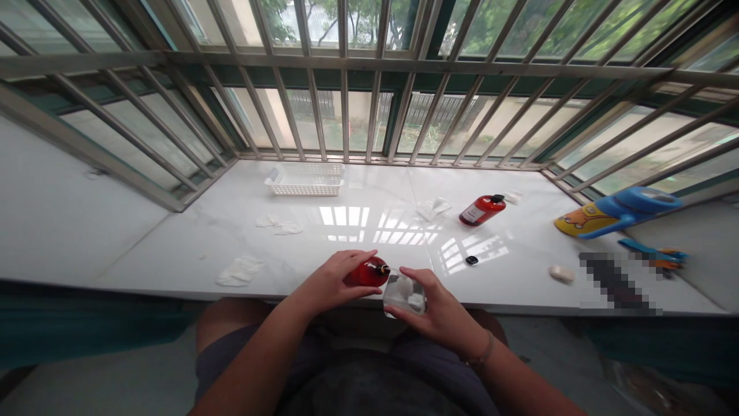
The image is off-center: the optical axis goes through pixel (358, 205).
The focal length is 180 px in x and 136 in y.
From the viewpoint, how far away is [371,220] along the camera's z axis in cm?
149.3

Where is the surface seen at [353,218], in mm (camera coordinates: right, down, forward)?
(-33, 126, 1304)

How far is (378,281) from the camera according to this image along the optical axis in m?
0.34

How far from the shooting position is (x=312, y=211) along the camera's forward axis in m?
1.29

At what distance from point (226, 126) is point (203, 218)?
1.671 feet

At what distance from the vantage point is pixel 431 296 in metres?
0.27

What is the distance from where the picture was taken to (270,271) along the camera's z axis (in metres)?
0.44

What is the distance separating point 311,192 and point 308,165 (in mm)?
166

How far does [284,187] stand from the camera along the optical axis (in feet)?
2.04

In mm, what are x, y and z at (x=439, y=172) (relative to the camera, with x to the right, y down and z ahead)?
(384, -206, 834)

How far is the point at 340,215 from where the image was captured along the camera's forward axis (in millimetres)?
1302

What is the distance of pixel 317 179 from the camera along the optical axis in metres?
0.70

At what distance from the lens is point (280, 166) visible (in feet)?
2.31

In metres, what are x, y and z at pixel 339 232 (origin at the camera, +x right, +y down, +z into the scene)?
(-0.167, 0.322, 1.595)
